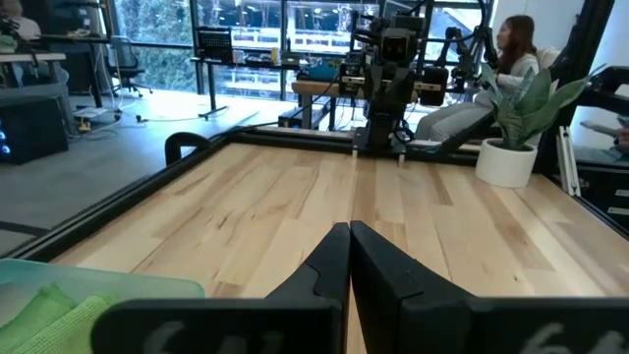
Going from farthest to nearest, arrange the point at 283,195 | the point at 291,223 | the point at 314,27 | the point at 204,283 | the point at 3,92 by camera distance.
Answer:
the point at 314,27 → the point at 3,92 → the point at 283,195 → the point at 291,223 → the point at 204,283

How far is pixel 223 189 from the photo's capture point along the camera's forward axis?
0.55 m

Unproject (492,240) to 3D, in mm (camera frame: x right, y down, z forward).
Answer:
(245, 83, 441)

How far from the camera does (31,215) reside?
1941mm

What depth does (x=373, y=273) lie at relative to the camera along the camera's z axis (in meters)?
0.07

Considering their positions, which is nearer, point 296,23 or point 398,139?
point 398,139

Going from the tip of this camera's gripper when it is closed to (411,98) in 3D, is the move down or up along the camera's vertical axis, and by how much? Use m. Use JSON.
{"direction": "up", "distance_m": 0.160}

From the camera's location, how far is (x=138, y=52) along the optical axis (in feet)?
14.56

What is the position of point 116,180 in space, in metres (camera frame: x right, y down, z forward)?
(-1.577, -0.001, 2.479)

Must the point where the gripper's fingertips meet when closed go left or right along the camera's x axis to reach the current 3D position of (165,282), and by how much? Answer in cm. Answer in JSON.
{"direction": "left", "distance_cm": 12.8}

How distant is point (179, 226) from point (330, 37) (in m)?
3.95

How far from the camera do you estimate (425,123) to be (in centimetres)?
208.1

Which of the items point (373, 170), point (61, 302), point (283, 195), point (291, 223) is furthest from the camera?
point (373, 170)

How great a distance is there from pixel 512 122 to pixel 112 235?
0.70m

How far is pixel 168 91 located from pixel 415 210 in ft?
16.04

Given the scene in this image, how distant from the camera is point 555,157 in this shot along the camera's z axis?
686mm

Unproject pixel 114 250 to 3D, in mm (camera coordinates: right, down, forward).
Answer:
(-242, 83, 376)

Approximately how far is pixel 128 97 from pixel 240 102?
1.79 m

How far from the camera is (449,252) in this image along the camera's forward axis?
1.346 feet

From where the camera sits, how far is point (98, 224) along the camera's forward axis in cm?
41.3

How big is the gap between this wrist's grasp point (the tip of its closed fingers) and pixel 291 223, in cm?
35.0

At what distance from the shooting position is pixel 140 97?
4783mm

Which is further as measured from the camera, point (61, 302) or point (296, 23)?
point (296, 23)

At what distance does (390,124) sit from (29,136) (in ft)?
11.06

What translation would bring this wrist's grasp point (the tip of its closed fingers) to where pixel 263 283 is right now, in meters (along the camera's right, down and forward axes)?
(-0.067, 0.091, 0.229)

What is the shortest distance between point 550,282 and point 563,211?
237 millimetres
